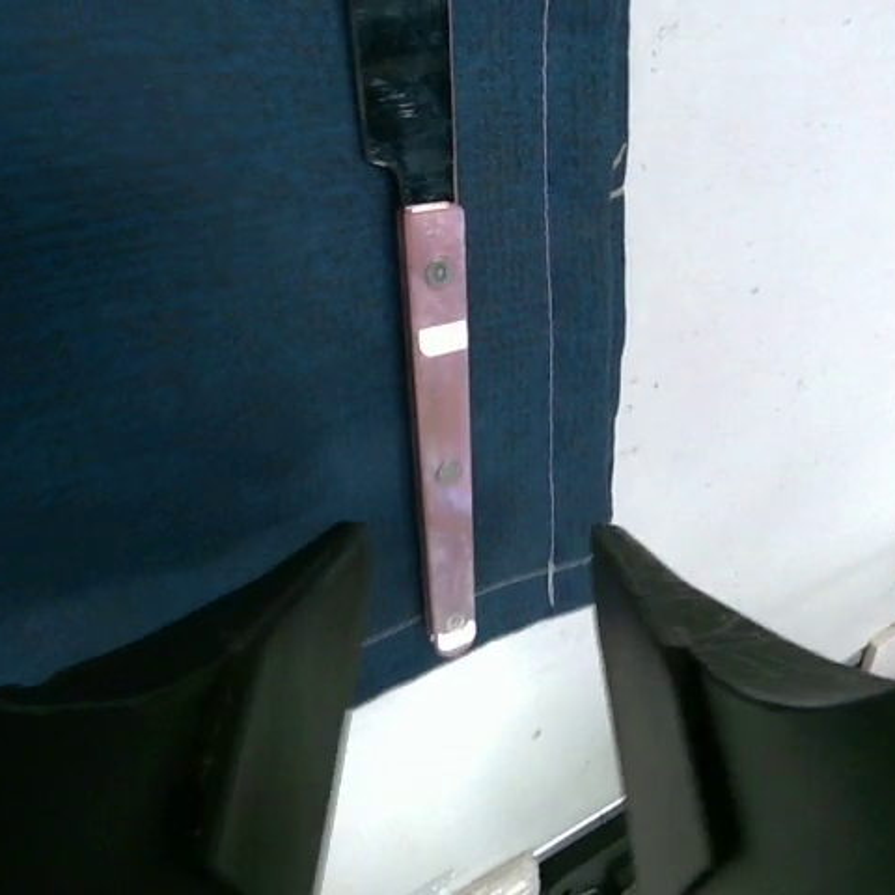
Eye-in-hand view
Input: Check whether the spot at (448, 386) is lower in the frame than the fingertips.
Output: nope
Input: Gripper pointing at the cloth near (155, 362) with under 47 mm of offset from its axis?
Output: nope
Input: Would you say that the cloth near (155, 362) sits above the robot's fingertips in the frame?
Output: yep
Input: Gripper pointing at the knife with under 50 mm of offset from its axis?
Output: nope
